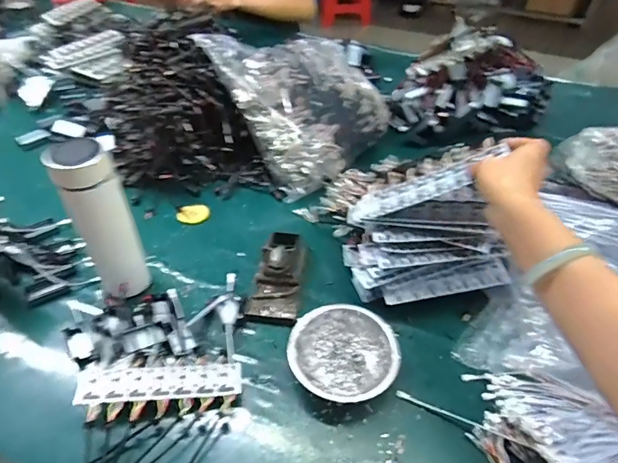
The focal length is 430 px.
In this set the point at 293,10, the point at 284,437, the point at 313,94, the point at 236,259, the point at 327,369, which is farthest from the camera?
the point at 293,10

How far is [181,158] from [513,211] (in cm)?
56.9

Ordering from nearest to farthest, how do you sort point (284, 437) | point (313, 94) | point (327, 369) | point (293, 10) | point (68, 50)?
point (284, 437), point (327, 369), point (313, 94), point (68, 50), point (293, 10)

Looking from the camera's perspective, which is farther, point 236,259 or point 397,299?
point 236,259

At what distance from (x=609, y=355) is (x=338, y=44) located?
958mm

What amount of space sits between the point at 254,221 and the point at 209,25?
1.243ft

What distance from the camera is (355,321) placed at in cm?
56.3

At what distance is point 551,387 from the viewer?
1.628 feet

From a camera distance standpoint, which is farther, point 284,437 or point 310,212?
point 310,212

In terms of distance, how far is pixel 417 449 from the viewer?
47.9 cm

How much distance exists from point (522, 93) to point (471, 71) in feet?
0.452

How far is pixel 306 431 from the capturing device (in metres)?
0.491

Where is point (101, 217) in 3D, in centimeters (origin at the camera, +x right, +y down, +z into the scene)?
(-25.1, -1.7, 52.4)

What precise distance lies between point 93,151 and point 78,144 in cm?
1.6

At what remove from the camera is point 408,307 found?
60.4 centimetres

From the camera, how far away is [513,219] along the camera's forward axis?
0.414 meters

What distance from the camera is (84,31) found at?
1169mm

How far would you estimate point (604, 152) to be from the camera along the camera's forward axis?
0.628 m

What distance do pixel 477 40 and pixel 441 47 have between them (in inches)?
2.82

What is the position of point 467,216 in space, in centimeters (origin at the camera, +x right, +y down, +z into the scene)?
(19.9, -1.9, 54.4)

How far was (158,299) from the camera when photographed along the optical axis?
606mm

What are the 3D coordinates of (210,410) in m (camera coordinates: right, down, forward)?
(-0.111, 0.203, 0.490)
